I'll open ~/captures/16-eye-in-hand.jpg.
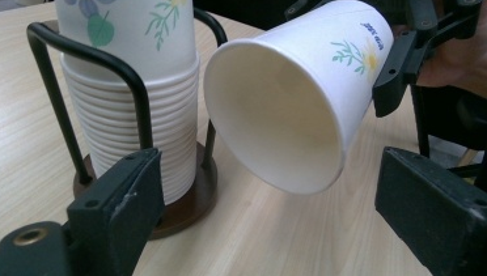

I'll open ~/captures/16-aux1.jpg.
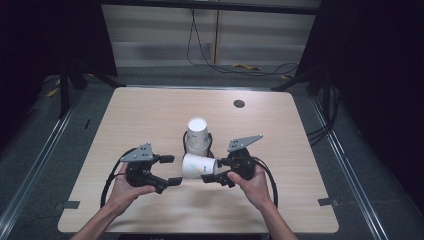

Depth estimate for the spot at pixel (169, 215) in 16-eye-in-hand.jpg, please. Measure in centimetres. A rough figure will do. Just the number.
20
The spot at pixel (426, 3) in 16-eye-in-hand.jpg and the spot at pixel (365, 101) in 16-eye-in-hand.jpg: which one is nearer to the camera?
spot at pixel (365, 101) in 16-eye-in-hand.jpg
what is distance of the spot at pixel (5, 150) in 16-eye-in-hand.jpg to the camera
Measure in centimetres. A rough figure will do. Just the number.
23
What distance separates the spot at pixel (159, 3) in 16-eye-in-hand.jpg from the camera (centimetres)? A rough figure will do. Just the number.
12
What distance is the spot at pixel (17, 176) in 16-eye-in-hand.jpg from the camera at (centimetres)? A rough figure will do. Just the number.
21
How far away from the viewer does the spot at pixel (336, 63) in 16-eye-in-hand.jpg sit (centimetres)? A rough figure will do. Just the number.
10
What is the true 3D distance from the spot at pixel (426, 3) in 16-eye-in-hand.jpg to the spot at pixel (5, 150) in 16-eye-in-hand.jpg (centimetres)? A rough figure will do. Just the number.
31
